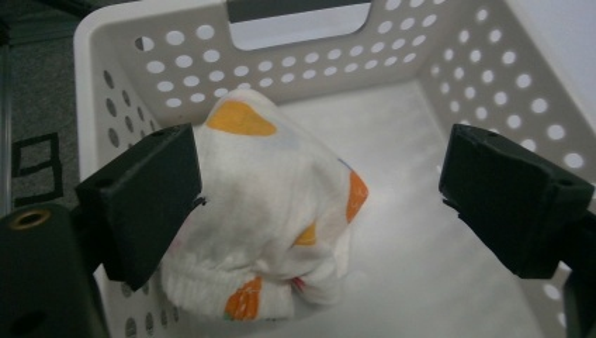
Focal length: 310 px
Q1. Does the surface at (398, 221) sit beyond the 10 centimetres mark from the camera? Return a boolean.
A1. True

